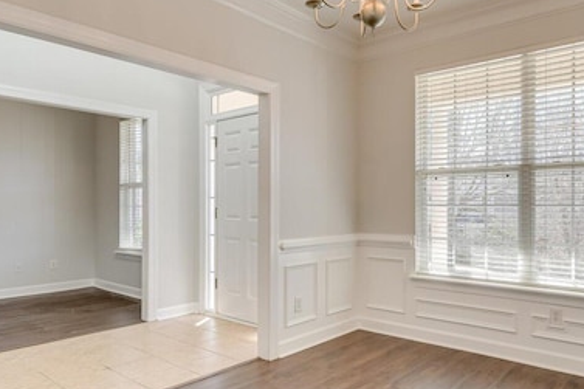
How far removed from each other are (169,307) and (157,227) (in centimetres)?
93

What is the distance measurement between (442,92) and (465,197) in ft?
3.19

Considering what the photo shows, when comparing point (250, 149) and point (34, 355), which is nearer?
point (34, 355)

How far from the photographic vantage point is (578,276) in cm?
309

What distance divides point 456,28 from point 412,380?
2.90 meters

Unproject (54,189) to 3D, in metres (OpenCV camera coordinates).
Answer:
(-3.40, -0.07, 7.13)

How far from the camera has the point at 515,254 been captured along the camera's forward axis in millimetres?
3437

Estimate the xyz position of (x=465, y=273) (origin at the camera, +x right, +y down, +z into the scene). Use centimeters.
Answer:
(152, 69, 375)

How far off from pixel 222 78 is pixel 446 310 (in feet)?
8.81

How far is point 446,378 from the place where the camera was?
3.14m

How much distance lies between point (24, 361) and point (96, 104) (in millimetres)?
2465

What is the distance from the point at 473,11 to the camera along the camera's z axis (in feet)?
11.8

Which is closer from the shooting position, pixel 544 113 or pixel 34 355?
pixel 544 113

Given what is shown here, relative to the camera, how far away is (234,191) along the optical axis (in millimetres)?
5071

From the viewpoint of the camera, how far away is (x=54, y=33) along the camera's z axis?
261 centimetres

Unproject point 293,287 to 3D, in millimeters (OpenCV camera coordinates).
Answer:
(37, 801, 3915)

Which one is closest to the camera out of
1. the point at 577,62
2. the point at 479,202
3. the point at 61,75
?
the point at 577,62

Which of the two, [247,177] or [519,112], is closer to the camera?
[519,112]

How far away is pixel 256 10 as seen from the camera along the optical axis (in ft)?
11.9

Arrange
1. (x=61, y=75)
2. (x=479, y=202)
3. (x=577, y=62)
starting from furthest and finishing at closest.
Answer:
(x=61, y=75) > (x=479, y=202) > (x=577, y=62)

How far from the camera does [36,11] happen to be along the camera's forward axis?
2.54 meters

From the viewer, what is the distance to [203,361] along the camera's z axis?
3772mm

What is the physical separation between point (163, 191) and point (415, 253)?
294 cm
